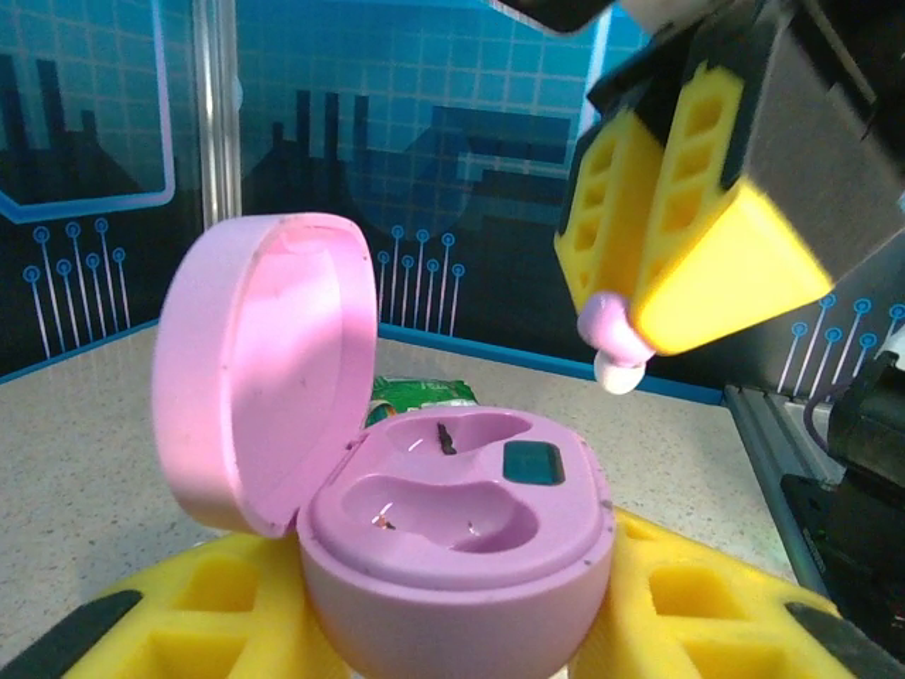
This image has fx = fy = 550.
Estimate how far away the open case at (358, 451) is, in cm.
5.8
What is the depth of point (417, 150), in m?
0.72
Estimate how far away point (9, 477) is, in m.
0.40
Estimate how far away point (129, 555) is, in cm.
34.5
